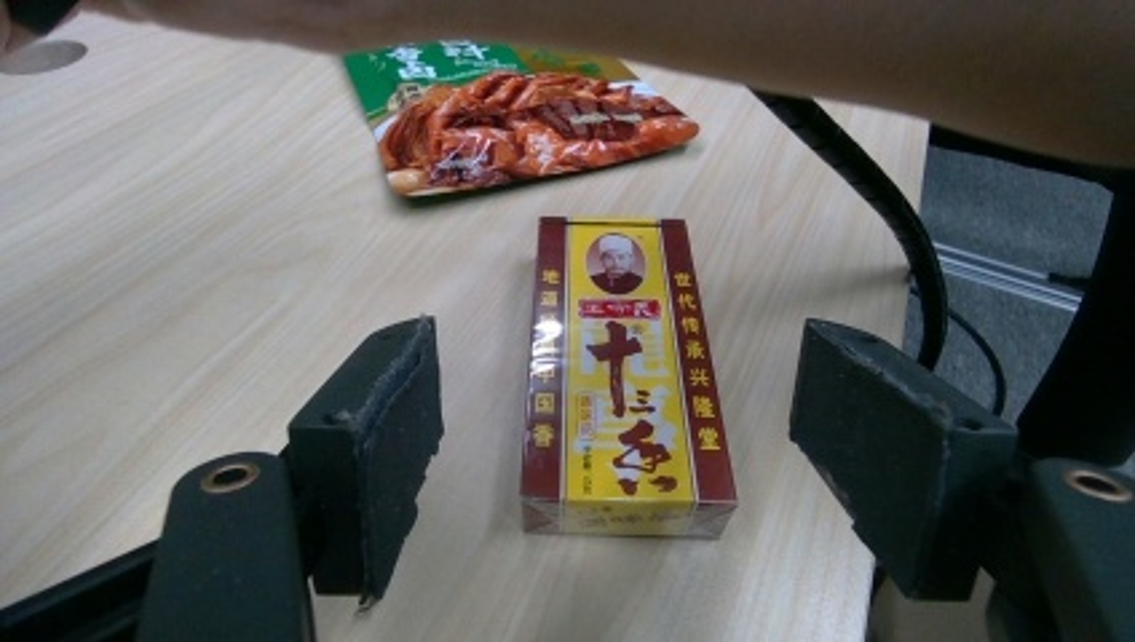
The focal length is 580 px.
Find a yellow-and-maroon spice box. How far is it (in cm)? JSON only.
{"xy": [627, 469], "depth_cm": 16.0}
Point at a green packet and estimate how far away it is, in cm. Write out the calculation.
Location: (491, 113)
Edges: (369, 127), (648, 87)
Size in the image = sqrt((648 - 369)**2 + (127 - 87)**2) = 282 px
Real size ~ 15.9 cm
Depth = focal length * real size / size in the image = 580 * 15.9 / 282 = 32.7 cm
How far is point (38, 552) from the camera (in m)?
0.165
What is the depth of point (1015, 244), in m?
1.275
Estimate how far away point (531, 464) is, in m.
0.161
